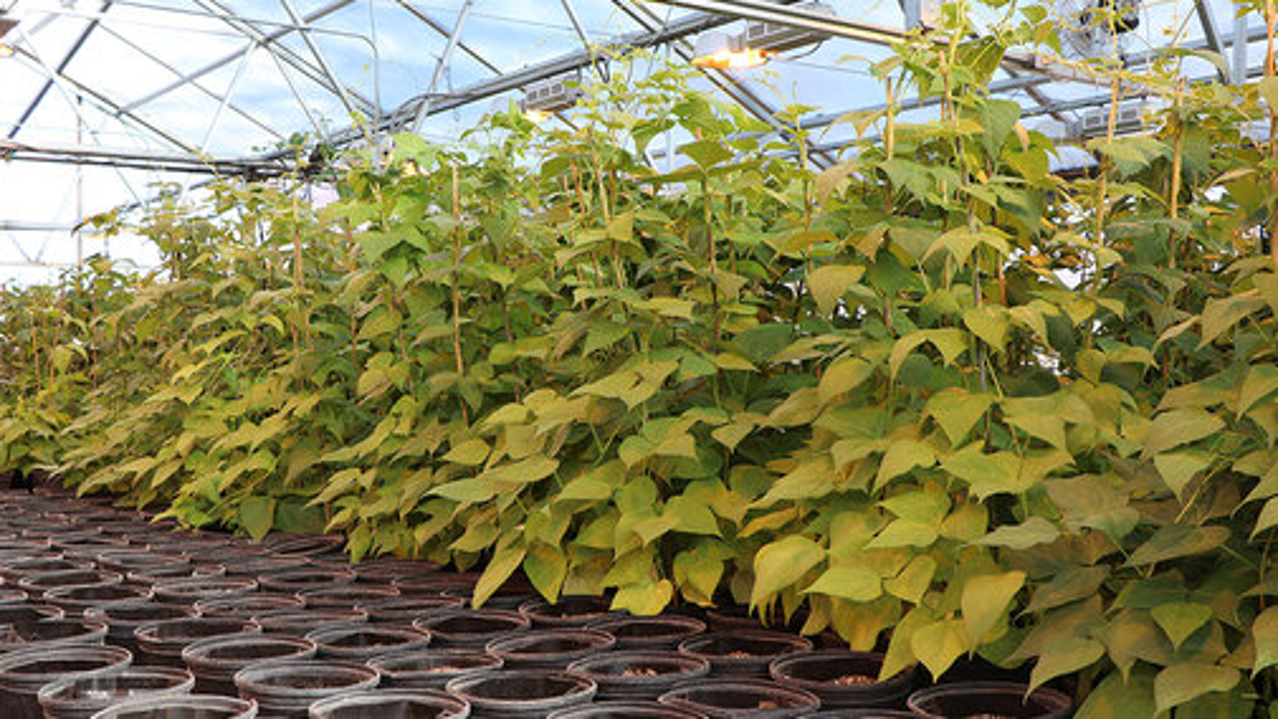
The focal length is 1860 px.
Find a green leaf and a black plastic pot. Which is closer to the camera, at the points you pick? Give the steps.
Green leaf: at (1178, 543), depth: about 184.0 cm
Black plastic pot: at (639, 672), depth: about 218.3 cm
Comparison: 184.0 < 218.3
Answer: green leaf
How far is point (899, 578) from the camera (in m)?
2.075
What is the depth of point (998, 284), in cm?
218.2
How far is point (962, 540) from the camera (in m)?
2.029
